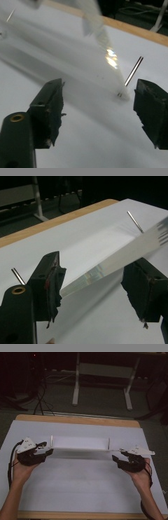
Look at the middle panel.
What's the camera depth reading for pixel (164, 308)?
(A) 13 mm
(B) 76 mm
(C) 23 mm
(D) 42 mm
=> B
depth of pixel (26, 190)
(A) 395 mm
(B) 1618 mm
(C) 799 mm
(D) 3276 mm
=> B
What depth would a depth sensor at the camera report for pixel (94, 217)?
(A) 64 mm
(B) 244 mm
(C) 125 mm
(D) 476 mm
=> D
